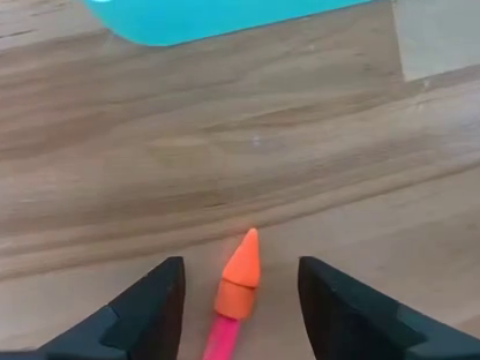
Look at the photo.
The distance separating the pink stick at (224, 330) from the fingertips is 1.8 centimeters.
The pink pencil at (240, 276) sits 0.4 centimeters from the gripper's fingertips.
